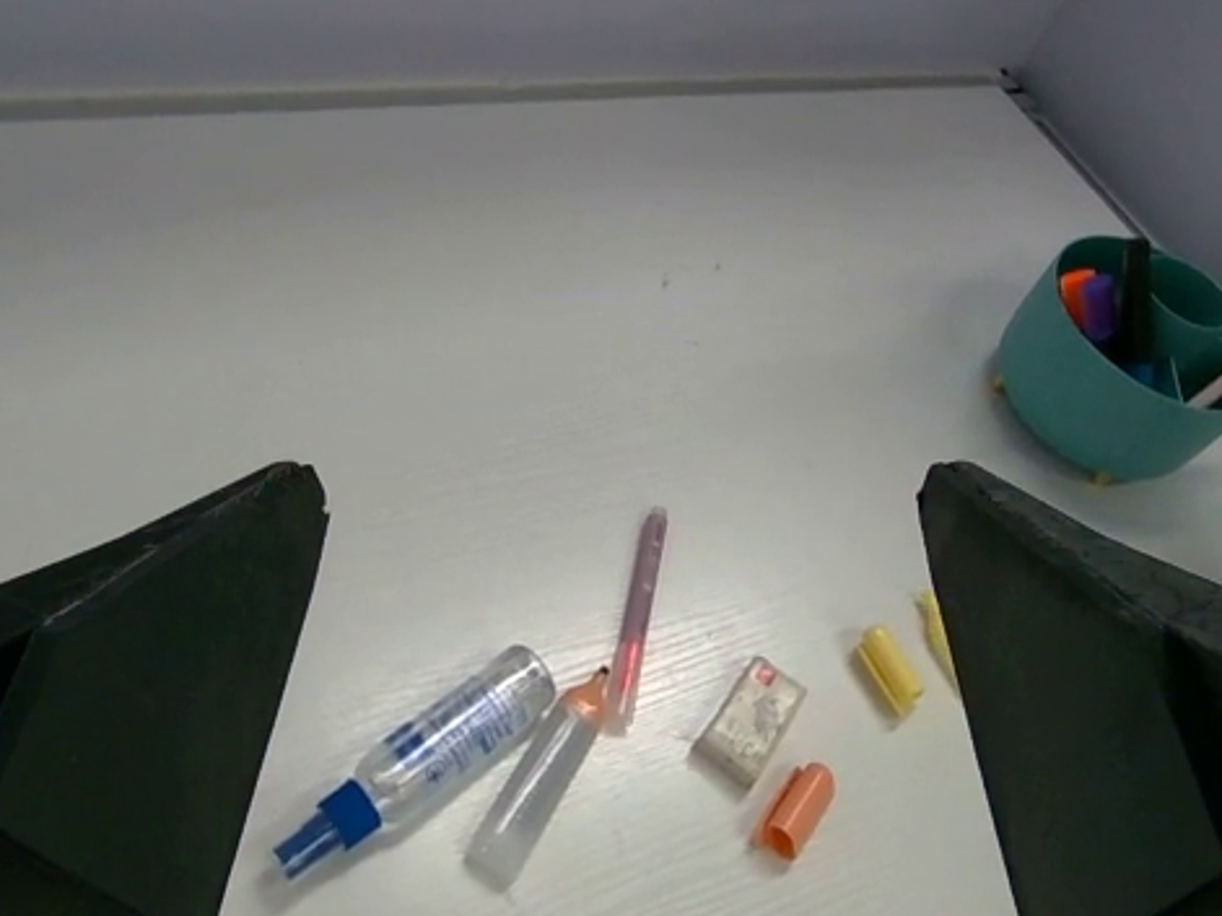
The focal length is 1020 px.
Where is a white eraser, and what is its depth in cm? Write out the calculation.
Location: (740, 738)
Endpoints: (722, 767), (784, 675)
Size in the image = sqrt((784 - 722)^2 + (767 - 675)^2) = 111 px
Actual size ≈ 5.3 cm
Distance from the camera = focal length * actual size / size in the image = 1020 * 5.3 / 111 = 48.7 cm
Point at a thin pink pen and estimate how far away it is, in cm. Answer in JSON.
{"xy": [647, 561], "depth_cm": 52.3}
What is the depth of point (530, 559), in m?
0.51
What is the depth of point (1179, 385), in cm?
61.5
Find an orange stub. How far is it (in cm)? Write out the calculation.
Location: (802, 797)
Endpoints: (773, 849), (823, 767)
Size in the image = sqrt((823 - 773)^2 + (849 - 767)^2) = 96 px
Actual size ≈ 4.2 cm
Distance from the camera = focal length * actual size / size in the image = 1020 * 4.2 / 96 = 44.6 cm
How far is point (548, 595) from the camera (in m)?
0.50
